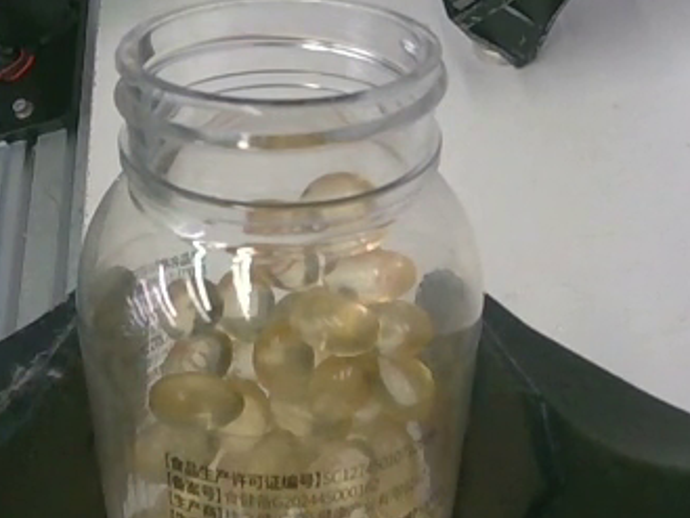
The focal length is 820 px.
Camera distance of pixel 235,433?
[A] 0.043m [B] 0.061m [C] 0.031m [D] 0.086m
D
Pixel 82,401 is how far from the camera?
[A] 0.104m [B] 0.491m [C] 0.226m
A
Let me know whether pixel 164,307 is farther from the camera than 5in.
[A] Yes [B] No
B
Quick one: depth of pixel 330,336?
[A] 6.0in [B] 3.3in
B
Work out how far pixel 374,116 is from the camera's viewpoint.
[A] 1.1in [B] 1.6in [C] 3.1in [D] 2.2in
C
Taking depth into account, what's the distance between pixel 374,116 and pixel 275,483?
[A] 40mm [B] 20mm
A
